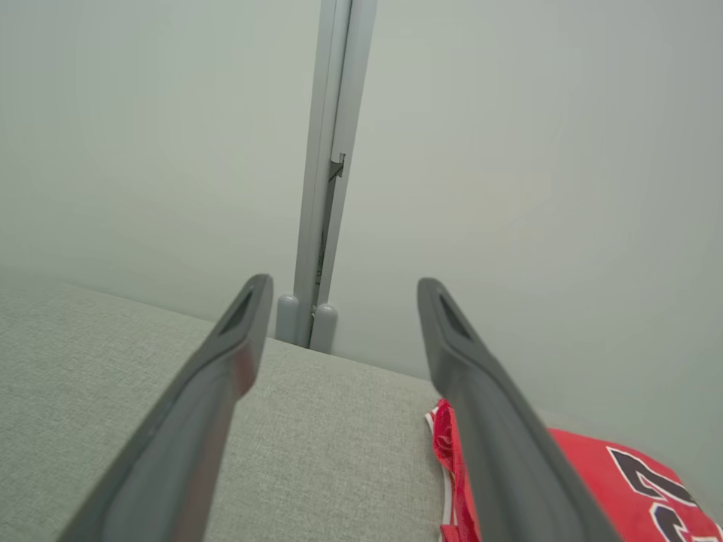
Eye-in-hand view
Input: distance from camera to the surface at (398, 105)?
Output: About 475 millimetres
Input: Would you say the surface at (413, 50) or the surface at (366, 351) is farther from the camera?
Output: The surface at (366, 351)
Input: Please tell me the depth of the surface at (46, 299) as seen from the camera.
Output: About 360 millimetres
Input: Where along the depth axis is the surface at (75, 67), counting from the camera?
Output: About 533 millimetres
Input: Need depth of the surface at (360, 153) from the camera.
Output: About 513 millimetres
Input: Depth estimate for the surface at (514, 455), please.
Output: About 62 millimetres
